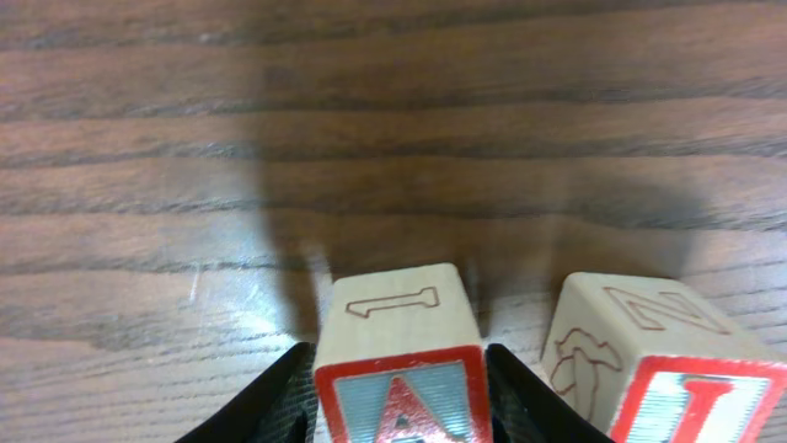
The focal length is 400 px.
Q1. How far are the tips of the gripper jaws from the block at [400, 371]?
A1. about 2.8 centimeters

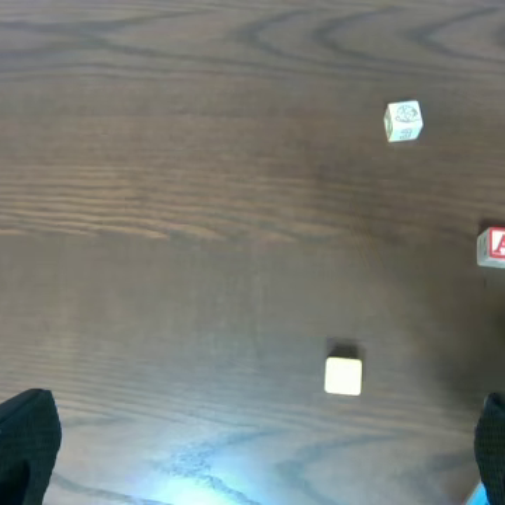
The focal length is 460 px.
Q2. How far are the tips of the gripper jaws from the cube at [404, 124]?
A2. about 42.0 centimeters

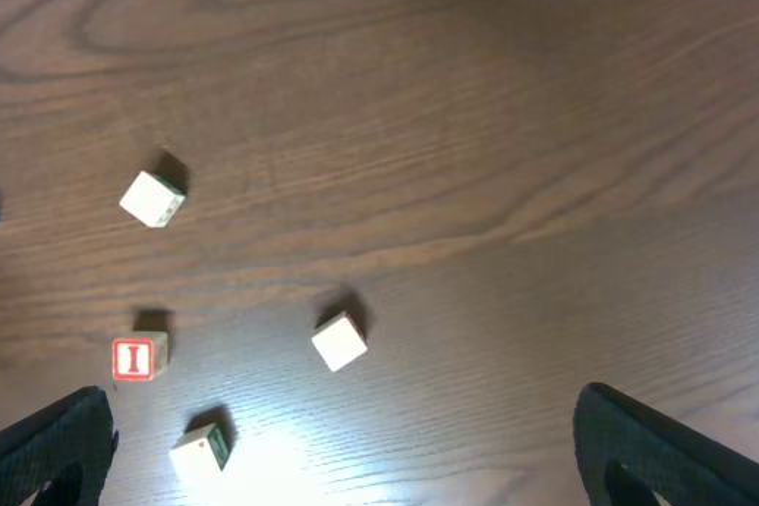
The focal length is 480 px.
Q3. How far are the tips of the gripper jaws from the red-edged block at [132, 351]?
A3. about 29.8 centimeters

